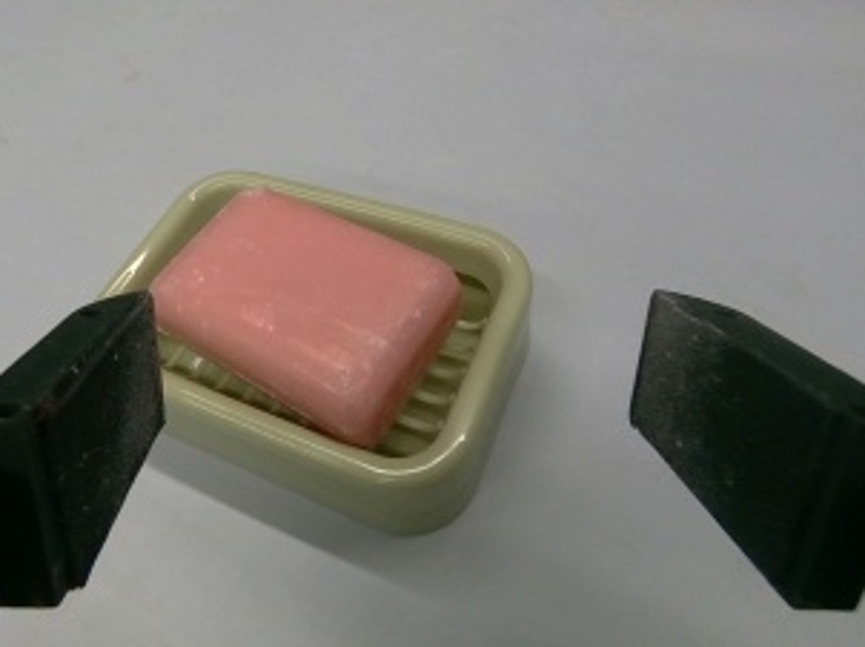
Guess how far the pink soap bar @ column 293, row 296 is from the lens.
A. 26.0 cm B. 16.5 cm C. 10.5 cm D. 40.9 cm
B. 16.5 cm

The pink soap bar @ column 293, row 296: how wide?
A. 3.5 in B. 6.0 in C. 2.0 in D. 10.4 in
C. 2.0 in

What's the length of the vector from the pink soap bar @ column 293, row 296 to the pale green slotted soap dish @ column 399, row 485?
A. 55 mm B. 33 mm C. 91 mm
A. 55 mm

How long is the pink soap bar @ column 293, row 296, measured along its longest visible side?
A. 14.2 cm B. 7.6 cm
B. 7.6 cm

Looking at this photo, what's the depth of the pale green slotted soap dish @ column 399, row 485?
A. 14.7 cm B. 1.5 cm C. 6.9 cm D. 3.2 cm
A. 14.7 cm

